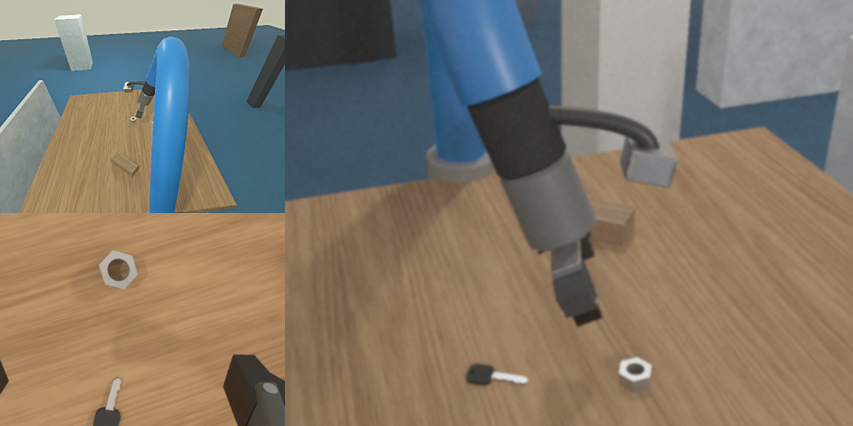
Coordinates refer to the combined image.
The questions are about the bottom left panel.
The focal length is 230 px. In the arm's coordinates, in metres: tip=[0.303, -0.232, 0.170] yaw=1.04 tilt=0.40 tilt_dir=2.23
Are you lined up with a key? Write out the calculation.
Key: at (109, 411)
Going straight down, the gripper lands at: (109, 321)
Offset right in the image ≈ -0.001 m
Offset up in the image ≈ -0.082 m
Image right, in the arm's axes = (cos(yaw), sin(yaw)) = (cos(1.04), sin(1.04)) = (0.506, 0.862)
Image up, in the arm's axes = (-sin(yaw), cos(yaw)) = (-0.862, 0.506)
Move = offset right × image right + offset up × image up = -0.001 × (0.506, 0.862) + (-0.082) × (-0.862, 0.506) = (0.070, -0.042) m
New position = tip + move = (0.303, -0.232) + (0.070, -0.042) = (0.373, -0.274) m
Distance to move = √(0.070² + (-0.042)²) = 0.082 m
Lined up (within 0.02 m)? 0.082 ≥ 0.02, so no
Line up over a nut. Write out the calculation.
Nut: at (131, 269)
Going straight down, the gripper lands at: (109, 321)
Offset right in the image ≈ 0.016 m
Offset up in the image ≈ 0.043 m
Image right, in the arm's axes = (cos(yaw), sin(yaw)) = (cos(1.04), sin(1.04)) = (0.506, 0.862)
Image up, in the arm's axes = (-sin(yaw), cos(yaw)) = (-0.862, 0.506)
Move = offset right × image right + offset up × image up = 0.016 × (0.506, 0.862) + 0.043 × (-0.862, 0.506) = (-0.029, 0.036) m
New position = tip + move = (0.303, -0.232) + (-0.029, 0.036) = (0.274, -0.196) m
Distance to move = √((-0.029)² + 0.036²) = 0.046 m
Lined up already (within 0.02 m)? 0.046 ≥ 0.02, so no
